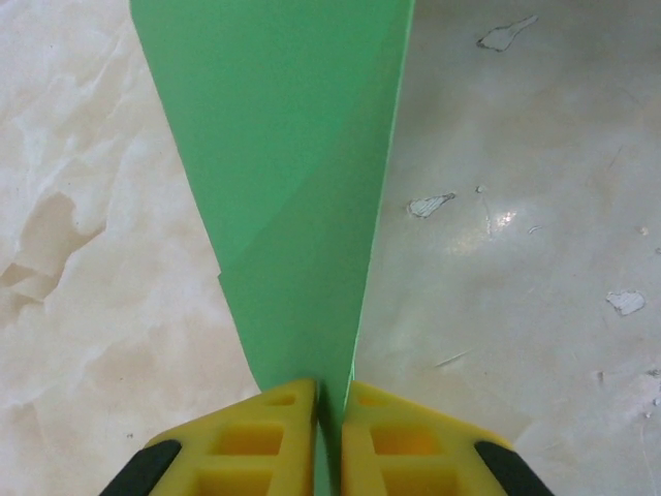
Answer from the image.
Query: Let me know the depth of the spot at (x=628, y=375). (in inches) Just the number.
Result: 3.9
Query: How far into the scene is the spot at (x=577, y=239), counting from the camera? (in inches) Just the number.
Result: 4.1
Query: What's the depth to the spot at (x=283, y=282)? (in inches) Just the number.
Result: 4.7
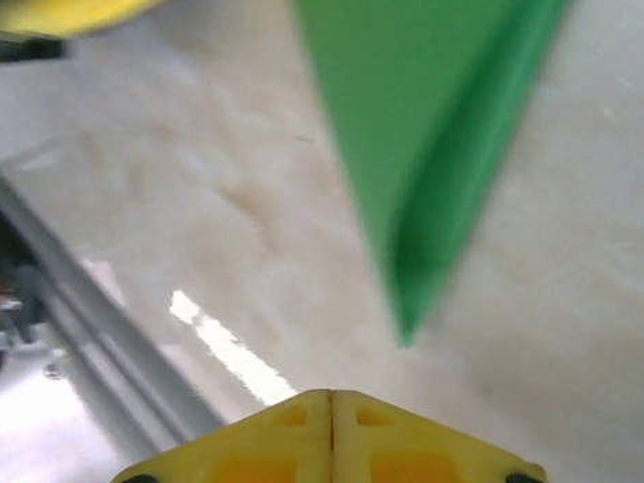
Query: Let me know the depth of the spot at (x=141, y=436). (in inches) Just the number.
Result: 10.0
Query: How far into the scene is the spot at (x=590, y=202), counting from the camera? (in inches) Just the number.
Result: 3.0
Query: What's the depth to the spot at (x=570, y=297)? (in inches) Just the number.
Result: 3.3
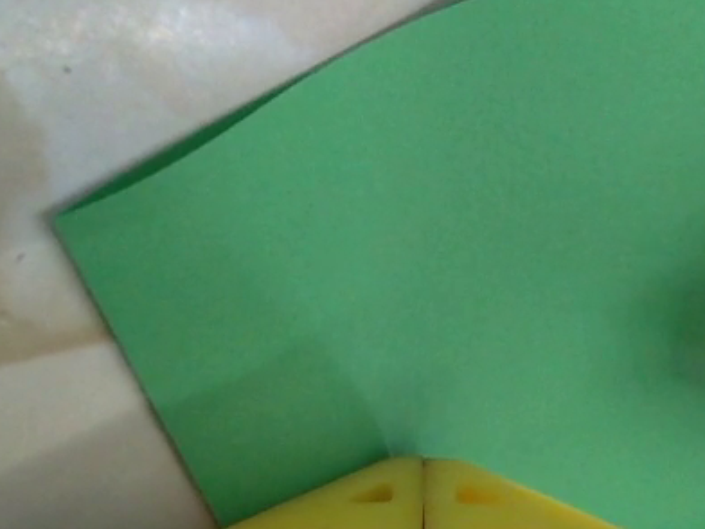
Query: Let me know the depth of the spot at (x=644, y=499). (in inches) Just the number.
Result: 4.3
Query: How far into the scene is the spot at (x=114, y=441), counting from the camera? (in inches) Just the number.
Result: 2.6
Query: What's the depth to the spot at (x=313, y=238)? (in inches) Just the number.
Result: 2.9
